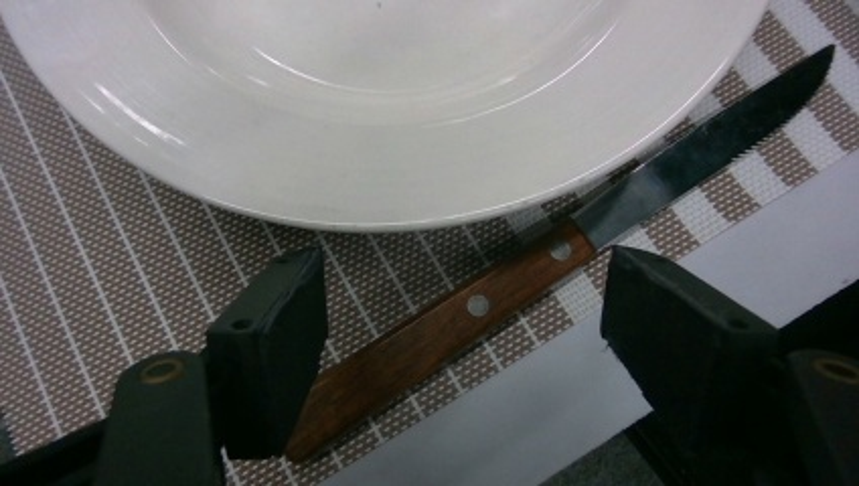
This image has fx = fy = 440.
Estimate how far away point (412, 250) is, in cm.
12.7
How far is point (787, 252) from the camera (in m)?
0.127
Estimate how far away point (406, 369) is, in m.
0.115
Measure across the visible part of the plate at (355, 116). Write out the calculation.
True size ≈ 13.8 cm
Opposite edges: (71, 115), (683, 115)
Apparent size = 683 − 71 = 612 px
